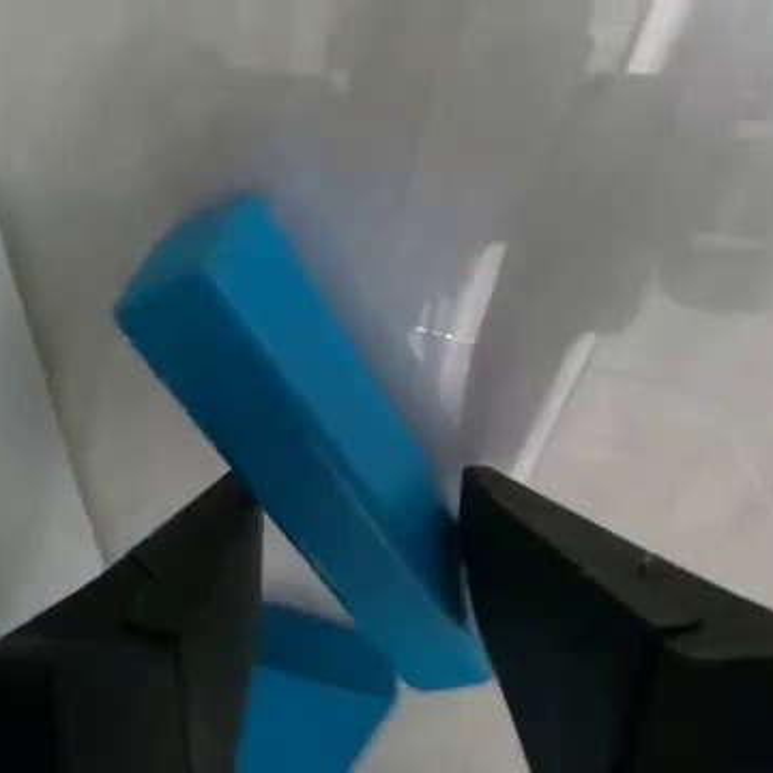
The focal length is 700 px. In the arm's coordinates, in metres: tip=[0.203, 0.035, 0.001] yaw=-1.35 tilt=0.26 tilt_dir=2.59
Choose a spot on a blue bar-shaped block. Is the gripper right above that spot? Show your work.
Blue bar-shaped block: pixel (297, 398)
Going straight down, the gripper lands at: (354, 508)
Offset right in the picture ≈ -0.006 m
Offset up in the picture ≈ 0.027 m
Picture right, in the arm's axes = (cos(yaw), sin(yaw)) = (cos(-1.35), sin(-1.35)) = (0.219, -0.976)
Picture up, in the arm's axes = (-sin(yaw), cos(yaw)) = (0.976, 0.219)
Move = offset right × picture right + offset up × picture up = -0.006 × (0.219, -0.976) + 0.027 × (0.976, 0.219) = (0.025, 0.012) m
New position = tip + move = (0.203, 0.035) + (0.025, 0.012) = (0.228, 0.047) m
Length of the move = √(0.025² + 0.012²) = 0.028 m
Lined up (within 0.02 m)? 0.028 ≥ 0.02, so no
